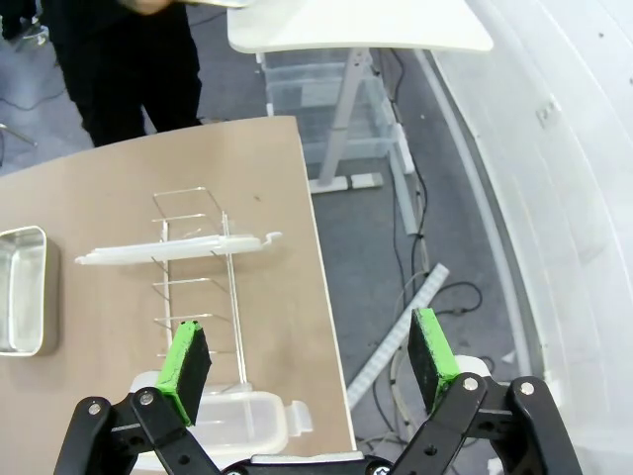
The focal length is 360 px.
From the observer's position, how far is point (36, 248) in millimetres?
445

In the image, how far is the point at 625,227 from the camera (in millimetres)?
983

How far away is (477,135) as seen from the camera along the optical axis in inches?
70.17

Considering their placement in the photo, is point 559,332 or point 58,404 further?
point 559,332

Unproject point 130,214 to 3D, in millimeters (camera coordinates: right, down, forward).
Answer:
(-283, -44, 483)

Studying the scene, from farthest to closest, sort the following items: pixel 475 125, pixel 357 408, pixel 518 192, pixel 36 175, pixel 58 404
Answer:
pixel 475 125
pixel 518 192
pixel 357 408
pixel 36 175
pixel 58 404

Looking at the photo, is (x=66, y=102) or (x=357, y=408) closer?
(x=357, y=408)

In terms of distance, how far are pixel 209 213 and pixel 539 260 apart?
154.9 cm

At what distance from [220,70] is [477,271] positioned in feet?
5.602

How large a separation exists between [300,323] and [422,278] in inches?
47.28

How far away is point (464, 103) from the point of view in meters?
1.819

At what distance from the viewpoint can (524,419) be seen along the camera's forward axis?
0.257 ft

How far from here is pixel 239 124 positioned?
56.3cm

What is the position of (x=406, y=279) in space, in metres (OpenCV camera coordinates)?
(0.383, 0.159, 1.554)

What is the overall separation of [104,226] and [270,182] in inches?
10.38

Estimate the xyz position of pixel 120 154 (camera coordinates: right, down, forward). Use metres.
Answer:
(-0.329, -0.146, 0.516)

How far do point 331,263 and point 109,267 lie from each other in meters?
1.156

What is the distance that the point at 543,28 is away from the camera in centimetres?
111.4

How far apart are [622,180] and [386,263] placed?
1065mm

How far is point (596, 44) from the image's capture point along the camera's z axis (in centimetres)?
89.1

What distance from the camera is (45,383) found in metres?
0.381

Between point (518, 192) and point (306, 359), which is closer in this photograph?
point (306, 359)

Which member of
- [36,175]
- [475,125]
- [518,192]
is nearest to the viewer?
[36,175]
